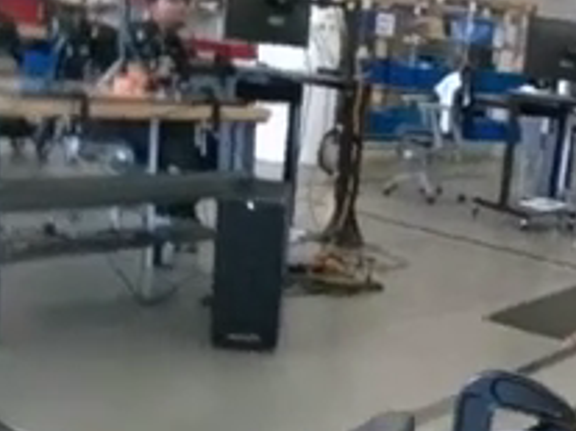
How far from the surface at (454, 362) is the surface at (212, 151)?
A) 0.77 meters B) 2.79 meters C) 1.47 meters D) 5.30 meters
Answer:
C)
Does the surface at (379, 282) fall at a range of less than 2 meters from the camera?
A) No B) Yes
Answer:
A)
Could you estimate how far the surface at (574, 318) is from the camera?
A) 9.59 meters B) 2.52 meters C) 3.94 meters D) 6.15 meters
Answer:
C)
